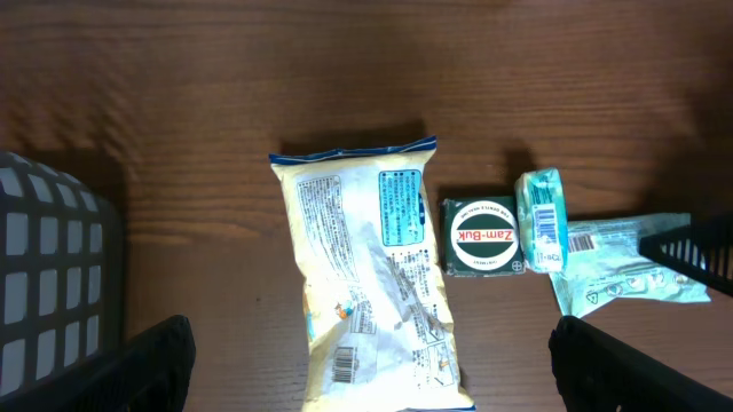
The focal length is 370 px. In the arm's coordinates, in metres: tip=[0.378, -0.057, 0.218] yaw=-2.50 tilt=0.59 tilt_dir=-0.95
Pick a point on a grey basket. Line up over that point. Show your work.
Grey basket: pixel (60, 222)
Going straight down, the gripper lands at: (363, 284)
Offset right in the picture ≈ -0.193 m
Offset up in the picture ≈ 0.041 m
Picture right, in the arm's axes = (cos(yaw), sin(yaw)) = (cos(-2.50), sin(-2.50)) = (-0.801, -0.598)
Picture up, in the arm's axes = (-sin(yaw), cos(yaw)) = (0.598, -0.801)
Move = offset right × picture right + offset up × picture up = -0.193 × (-0.801, -0.598) + 0.041 × (0.598, -0.801) = (0.179, 0.083) m
New position = tip + move = (0.378, -0.057) + (0.179, 0.083) = (0.557, 0.026) m
Length of the move = √(0.179² + 0.083²) = 0.197 m
Lined up before the move (within 0.02 m)? 0.197 ≥ 0.02, so no
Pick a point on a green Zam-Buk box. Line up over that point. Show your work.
Green Zam-Buk box: pixel (479, 223)
Going straight down, the gripper lands at: (363, 284)
Offset right in the picture ≈ 0.092 m
Offset up in the picture ≈ 0.048 m
Picture right, in the arm's axes = (cos(yaw), sin(yaw)) = (cos(-2.50), sin(-2.50)) = (-0.801, -0.598)
Picture up, in the arm's axes = (-sin(yaw), cos(yaw)) = (0.598, -0.801)
Move = offset right × picture right + offset up × picture up = 0.092 × (-0.801, -0.598) + 0.048 × (0.598, -0.801) = (-0.045, -0.093) m
New position = tip + move = (0.378, -0.057) + (-0.045, -0.093) = (0.333, -0.150) m
Length of the move = √((-0.045)² + (-0.093)²) = 0.103 m
Lined up before the move (within 0.02 m)? 0.103 ≥ 0.02, so no
